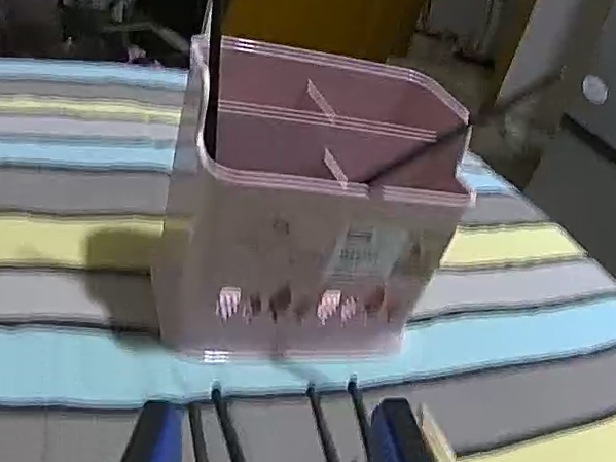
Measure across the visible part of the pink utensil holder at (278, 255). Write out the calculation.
True size ≈ 17.0 cm
Edges: (290, 354), (345, 58)
Size in the image = √((345 − 290)² + (354 − 58)²) = 301 px
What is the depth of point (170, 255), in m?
0.338
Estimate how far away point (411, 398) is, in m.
0.340
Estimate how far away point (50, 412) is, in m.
0.272
